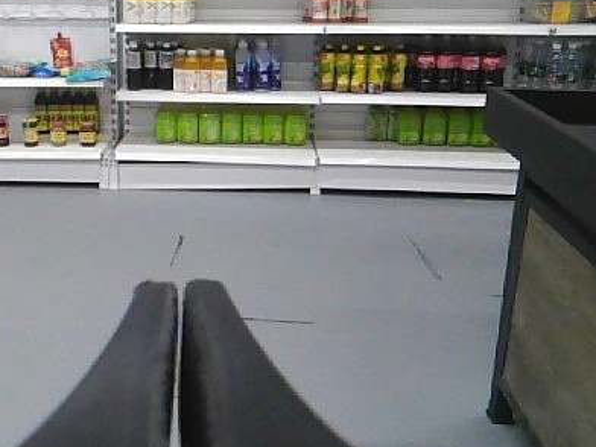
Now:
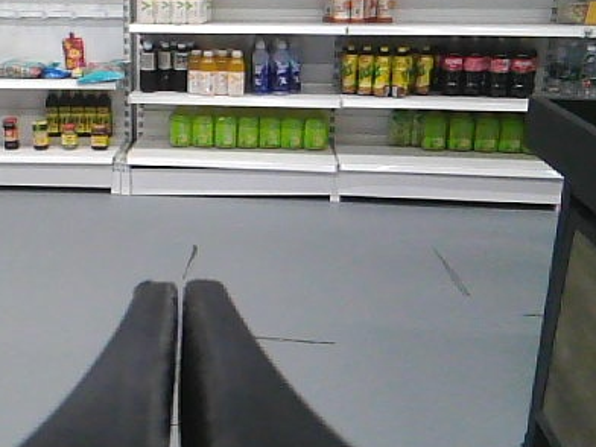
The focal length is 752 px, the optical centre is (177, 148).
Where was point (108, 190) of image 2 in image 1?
[97, 185]
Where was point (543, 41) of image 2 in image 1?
[511, 39]
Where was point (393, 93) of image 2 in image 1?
[369, 90]
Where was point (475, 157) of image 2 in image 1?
[448, 150]
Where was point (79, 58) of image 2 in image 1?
[67, 57]
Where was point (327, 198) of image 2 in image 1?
[307, 191]
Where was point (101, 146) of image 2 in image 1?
[89, 143]
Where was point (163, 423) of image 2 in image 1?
on the gripper
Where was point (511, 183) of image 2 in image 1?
[481, 174]
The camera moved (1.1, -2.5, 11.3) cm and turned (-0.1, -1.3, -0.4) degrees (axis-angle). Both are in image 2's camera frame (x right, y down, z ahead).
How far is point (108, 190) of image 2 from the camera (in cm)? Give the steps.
Match in image 1: (97, 185)
Lens distortion: small
Corrected for the turn = (97, 185) rotated by (0.1, 1.3, 0.4) degrees = (114, 183)
Disparity in y = 183 - 190 = -7 px, too small to triangulate
Depth ≈ 299.3 cm
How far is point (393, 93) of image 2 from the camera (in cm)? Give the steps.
Match in image 1: (369, 90)
Lens distortion: small
Corrected for the turn = (369, 90) rotated by (0.1, 1.3, 0.4) degrees = (388, 90)
Disparity in x = 388 - 393 = -5 px, too small to triangulate
Depth ≈ 302.5 cm
